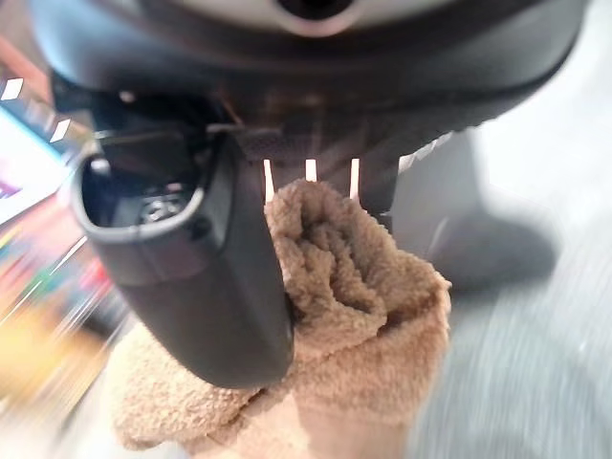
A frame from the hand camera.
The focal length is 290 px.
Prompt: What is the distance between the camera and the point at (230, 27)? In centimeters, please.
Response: 4.3 cm.

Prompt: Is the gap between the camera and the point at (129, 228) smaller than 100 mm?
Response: Yes.

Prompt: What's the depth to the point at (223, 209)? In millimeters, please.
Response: 59 mm.

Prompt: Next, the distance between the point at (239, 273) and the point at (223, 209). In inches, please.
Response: 0.6 in.

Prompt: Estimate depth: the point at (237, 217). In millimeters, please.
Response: 63 mm.

